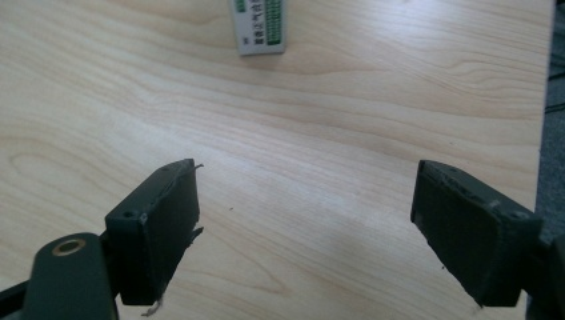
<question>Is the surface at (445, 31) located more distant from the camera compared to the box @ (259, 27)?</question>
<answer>Yes</answer>
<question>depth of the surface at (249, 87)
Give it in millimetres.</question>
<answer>166 mm from the camera.</answer>
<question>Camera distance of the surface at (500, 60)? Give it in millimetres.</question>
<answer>Depth: 176 mm.</answer>
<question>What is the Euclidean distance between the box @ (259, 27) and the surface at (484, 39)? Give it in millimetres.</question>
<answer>approx 143 mm</answer>
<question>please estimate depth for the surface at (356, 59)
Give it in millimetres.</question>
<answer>Roughly 174 mm.</answer>
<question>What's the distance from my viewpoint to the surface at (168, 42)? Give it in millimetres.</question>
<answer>Its depth is about 177 mm.</answer>
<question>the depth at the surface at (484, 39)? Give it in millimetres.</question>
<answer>I'd estimate 182 mm.</answer>
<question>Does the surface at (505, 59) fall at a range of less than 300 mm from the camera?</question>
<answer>Yes</answer>
